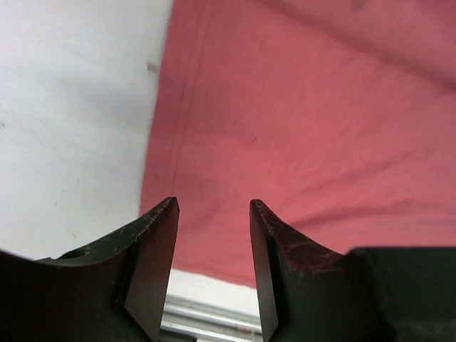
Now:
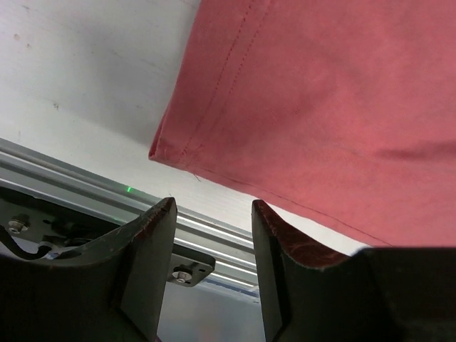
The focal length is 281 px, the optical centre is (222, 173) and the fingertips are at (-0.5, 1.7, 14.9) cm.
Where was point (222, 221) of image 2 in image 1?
[199, 301]
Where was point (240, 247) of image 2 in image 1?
[216, 324]
